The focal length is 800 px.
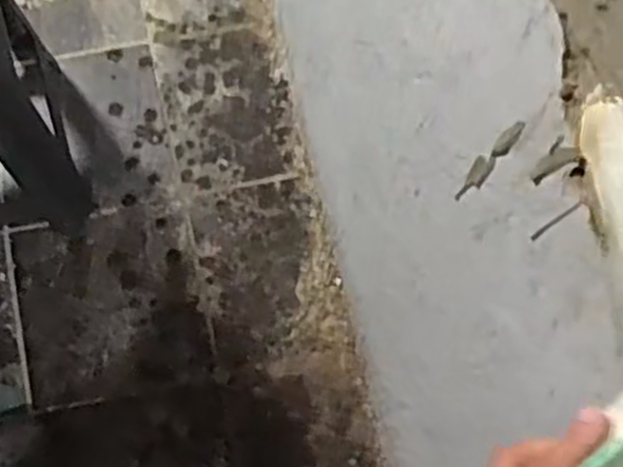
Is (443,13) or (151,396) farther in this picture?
(151,396)

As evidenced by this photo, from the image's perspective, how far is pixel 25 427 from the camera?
1207 millimetres

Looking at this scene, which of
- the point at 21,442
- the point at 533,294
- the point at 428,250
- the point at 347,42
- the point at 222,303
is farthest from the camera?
the point at 222,303

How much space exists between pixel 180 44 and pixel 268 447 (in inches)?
28.39

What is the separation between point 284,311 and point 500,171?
0.691 meters

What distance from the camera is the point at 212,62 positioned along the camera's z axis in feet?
4.693

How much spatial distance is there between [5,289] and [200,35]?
0.575 metres

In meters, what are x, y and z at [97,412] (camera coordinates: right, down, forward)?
(-0.341, 0.286, 1.245)

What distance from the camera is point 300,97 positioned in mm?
1393

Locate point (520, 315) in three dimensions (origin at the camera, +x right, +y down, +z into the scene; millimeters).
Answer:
(170, 68, 708)

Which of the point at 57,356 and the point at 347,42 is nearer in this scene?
the point at 347,42

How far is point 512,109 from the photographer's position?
63.4cm

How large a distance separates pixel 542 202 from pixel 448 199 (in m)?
0.200

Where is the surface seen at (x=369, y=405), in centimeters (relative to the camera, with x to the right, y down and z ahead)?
(8.5, 26.8, 128.8)

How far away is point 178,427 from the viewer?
1270 millimetres

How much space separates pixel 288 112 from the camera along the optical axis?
4.658 feet

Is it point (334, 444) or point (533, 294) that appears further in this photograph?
point (334, 444)

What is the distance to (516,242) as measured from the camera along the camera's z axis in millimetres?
683

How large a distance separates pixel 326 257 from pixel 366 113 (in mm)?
367

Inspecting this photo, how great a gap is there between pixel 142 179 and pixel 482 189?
753mm

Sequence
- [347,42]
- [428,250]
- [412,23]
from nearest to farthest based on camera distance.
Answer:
[412,23] < [428,250] < [347,42]

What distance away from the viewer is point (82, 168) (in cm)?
133.3

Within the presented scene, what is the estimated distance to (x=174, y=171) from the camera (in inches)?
53.46
